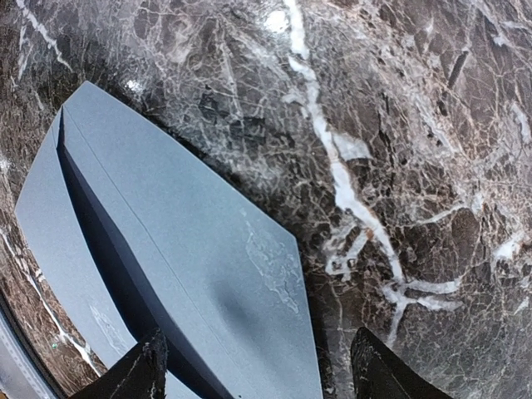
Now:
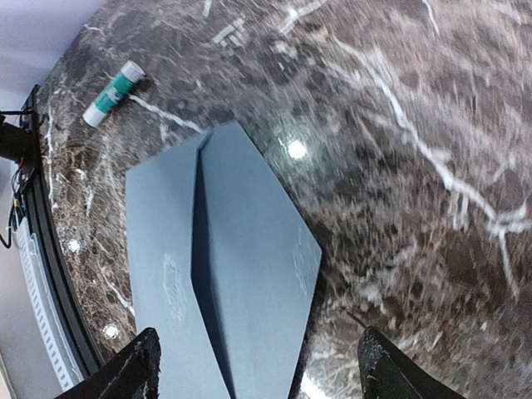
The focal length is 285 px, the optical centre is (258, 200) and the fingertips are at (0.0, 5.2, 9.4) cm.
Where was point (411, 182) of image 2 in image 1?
[277, 176]
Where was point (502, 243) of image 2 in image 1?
[398, 314]
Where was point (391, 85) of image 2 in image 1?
out of view
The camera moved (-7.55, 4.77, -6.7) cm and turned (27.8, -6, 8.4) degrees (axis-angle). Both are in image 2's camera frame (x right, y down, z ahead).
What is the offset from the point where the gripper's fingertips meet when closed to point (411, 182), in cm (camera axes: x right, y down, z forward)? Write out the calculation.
Same point in image 1: (277, 176)
Lens distortion: large, but it has little effect on this depth
With the camera's turn undone = (277, 176) rotated by (-27.8, 6, -8.4) degrees = (317, 316)
Shift in y = 316 − 182 = 134 px
Pixels from centre = 316 − 200 = 116 px
Depth = (focal length × move down − pixels from centre × move ahead) / shift = (285 × 4.77 − 116 × (-6.7)) / 134 = (1359.45 − (-777.2)) / 134 = 2136.65 / 134 = 15.9 cm
Right of the camera ≈ 9.5 cm
Down from the camera ≈ -1.1 cm
From the fingertips = (right, down, depth) − fingertips = (9.5, -1.1, 15.9) − (0.0, 5.2, 9.4) = (9.5, -6.3, 6.5) cm
Would the fingertips close on that exact spot? no
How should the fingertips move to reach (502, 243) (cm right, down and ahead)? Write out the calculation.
Same point in image 1: (398, 314)
Lens distortion: large, but it has little effect on this depth
With the camera's turn undone = (398, 314) rotated by (-27.8, 6, -8.4) degrees = (545, 514)
Shift in y = 514 − 243 = 271 px
Pixels from centre = 514 − 200 = 314 px
Depth = (focal length × move down − pixels from centre × move ahead) / shift = (285 × 4.77 − 314 × (-6.7)) / 271 = (1359.45 − (-2103.8)) / 271 = 3463.25 / 271 = 12.8 cm
Right of the camera ≈ 14.9 cm
Down from the camera ≈ 2.6 cm
From the fingertips = (right, down, depth) − fingertips = (14.9, 2.6, 12.8) − (0.0, 5.2, 9.4) = (14.9, -2.6, 3.4) cm
Would the fingertips close on that exact spot? no
